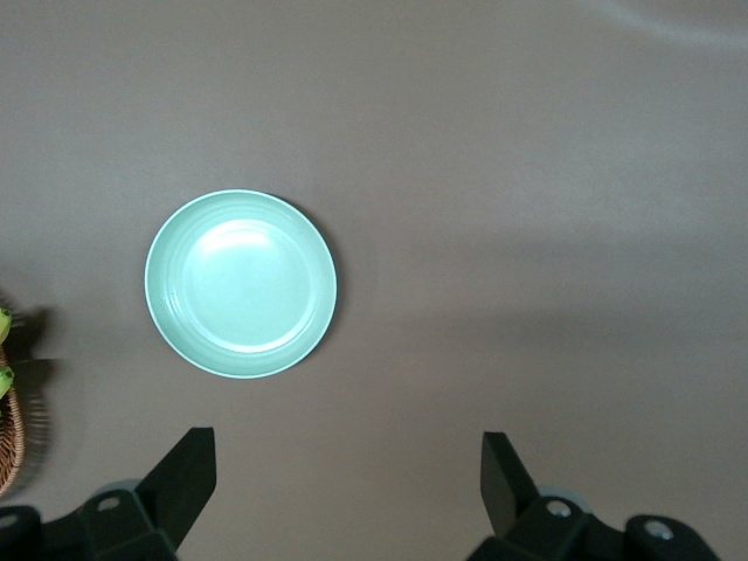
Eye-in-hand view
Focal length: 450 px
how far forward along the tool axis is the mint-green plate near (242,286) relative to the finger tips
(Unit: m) 0.330 m.
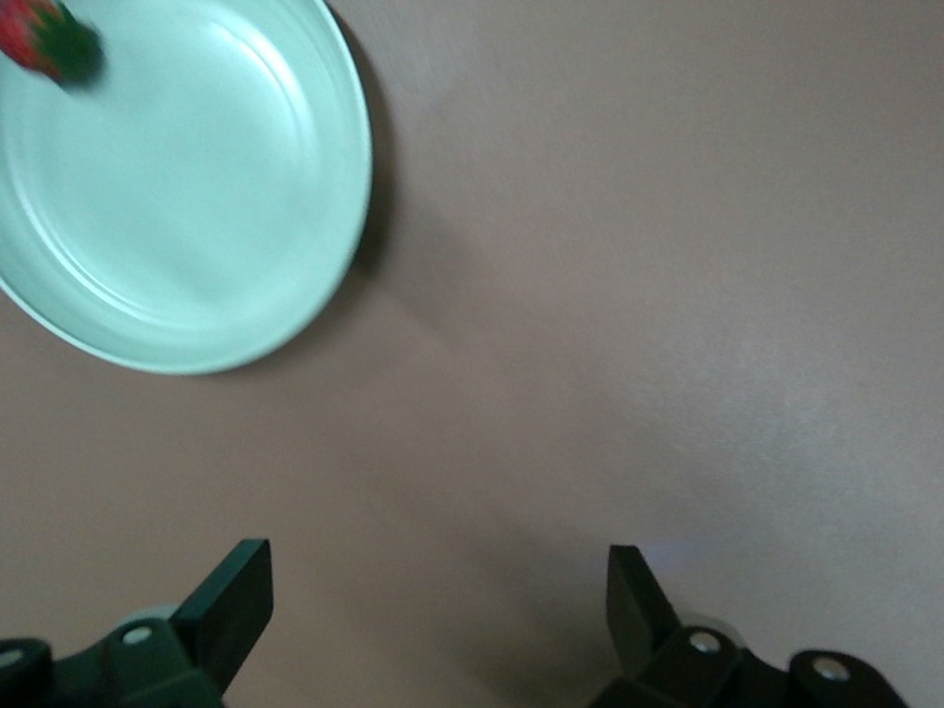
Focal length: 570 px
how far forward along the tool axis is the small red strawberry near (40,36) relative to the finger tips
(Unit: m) 0.088 m.
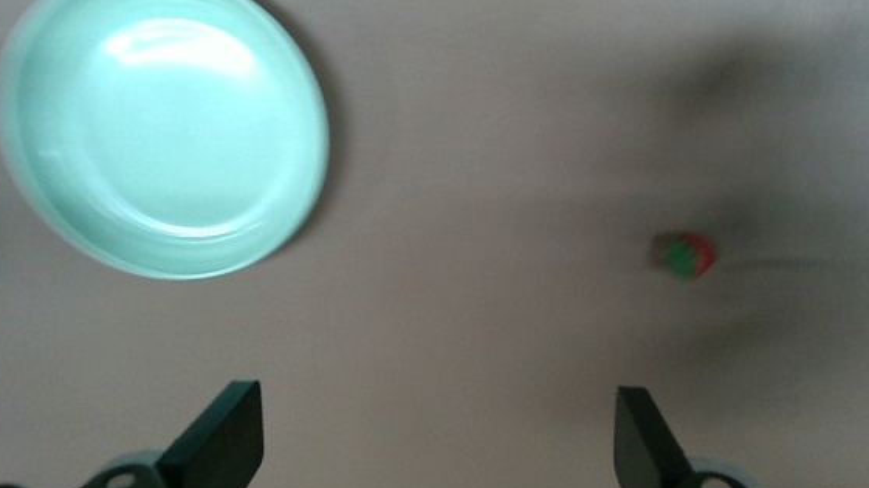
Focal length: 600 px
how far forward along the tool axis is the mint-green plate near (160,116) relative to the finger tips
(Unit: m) 0.237 m.
